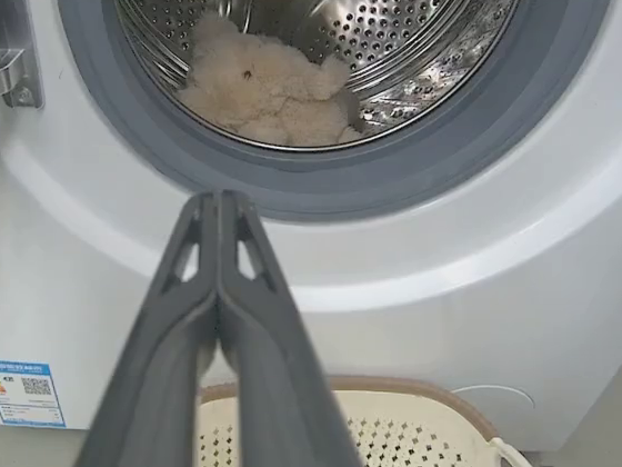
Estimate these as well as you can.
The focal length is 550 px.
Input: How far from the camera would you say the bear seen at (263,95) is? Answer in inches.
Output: 21.4 inches
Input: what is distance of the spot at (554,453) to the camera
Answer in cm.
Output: 66.6 centimetres
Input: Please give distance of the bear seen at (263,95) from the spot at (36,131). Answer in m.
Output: 0.244 metres
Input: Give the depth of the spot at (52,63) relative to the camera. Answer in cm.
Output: 33.5 centimetres
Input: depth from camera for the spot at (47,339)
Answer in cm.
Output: 47.6 centimetres
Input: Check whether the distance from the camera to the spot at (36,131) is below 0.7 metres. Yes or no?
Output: Yes
